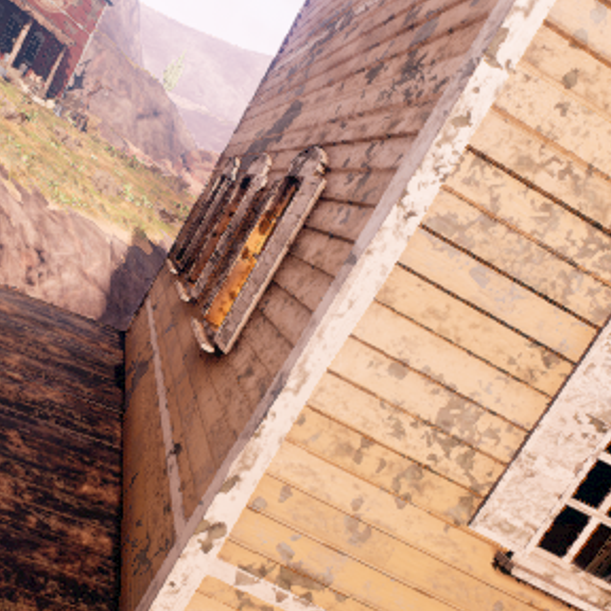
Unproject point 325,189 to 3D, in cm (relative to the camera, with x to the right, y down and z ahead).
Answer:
(9, -78, 472)

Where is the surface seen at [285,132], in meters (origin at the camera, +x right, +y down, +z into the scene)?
(-0.27, -1.77, 7.12)

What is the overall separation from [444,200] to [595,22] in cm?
105

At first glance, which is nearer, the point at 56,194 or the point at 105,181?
the point at 56,194

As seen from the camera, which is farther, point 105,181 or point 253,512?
point 105,181

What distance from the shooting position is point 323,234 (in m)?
4.32

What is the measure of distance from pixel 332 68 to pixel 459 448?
4101mm

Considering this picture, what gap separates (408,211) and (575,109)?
0.93 m

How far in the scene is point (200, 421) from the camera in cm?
458

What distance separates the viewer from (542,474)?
3966 millimetres

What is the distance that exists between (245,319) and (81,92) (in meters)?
53.5

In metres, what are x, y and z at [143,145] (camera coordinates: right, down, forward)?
(-14.18, -13.77, 57.04)

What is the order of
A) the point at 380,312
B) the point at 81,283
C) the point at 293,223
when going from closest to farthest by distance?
1. the point at 380,312
2. the point at 293,223
3. the point at 81,283

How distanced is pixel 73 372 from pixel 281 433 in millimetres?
5197

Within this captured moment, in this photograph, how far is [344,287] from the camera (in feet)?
11.6

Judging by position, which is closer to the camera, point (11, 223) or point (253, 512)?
point (253, 512)

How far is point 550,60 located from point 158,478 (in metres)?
3.54

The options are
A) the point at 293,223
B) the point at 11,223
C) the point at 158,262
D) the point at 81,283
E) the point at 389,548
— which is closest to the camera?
the point at 389,548

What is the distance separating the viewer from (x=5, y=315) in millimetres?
9028

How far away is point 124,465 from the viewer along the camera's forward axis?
20.0 feet

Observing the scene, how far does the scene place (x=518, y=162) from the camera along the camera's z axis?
3638mm

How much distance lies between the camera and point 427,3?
4.85 m

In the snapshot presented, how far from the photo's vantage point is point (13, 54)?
101ft
